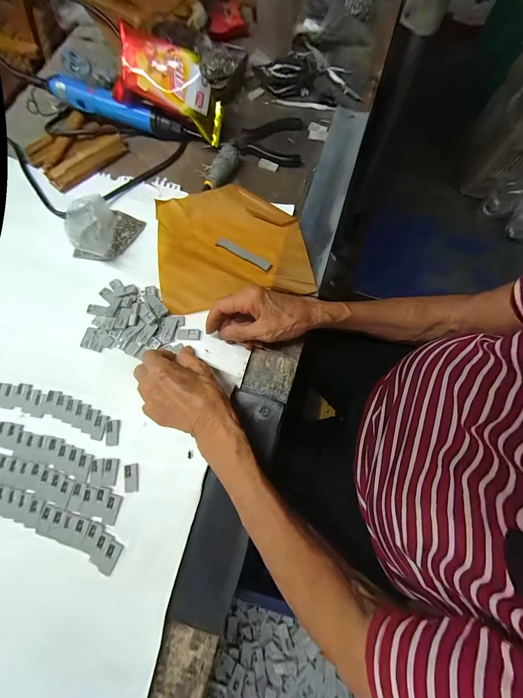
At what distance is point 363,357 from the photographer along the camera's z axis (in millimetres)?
364

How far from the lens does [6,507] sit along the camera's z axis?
271mm

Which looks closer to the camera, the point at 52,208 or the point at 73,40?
the point at 52,208

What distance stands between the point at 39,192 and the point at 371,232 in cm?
97.2

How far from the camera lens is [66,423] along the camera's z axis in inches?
11.59

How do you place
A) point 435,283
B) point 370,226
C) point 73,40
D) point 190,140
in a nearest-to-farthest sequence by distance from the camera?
point 190,140 < point 73,40 < point 370,226 < point 435,283

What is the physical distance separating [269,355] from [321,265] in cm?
13.6

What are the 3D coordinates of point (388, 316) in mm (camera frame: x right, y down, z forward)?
(152, -39, 305)

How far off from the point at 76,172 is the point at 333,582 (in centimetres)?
61.3

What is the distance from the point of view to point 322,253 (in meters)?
0.336

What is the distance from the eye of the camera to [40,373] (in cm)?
32.0

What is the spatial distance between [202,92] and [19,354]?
434 mm

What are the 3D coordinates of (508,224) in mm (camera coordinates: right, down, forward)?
(1037, -523, 1066)

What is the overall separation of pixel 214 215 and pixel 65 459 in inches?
13.98

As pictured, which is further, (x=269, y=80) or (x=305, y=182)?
(x=269, y=80)

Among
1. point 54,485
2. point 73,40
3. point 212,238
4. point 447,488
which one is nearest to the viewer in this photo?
point 447,488

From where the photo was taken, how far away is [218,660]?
1.143ft

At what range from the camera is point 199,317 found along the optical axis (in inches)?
12.64

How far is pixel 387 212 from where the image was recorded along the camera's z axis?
0.896 meters

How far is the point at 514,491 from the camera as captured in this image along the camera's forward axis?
170 mm

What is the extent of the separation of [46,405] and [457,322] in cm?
49.7

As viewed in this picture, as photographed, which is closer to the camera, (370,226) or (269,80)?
(269,80)

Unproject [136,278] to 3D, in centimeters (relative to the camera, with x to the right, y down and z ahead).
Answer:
(-16.9, -9.6, 34.3)
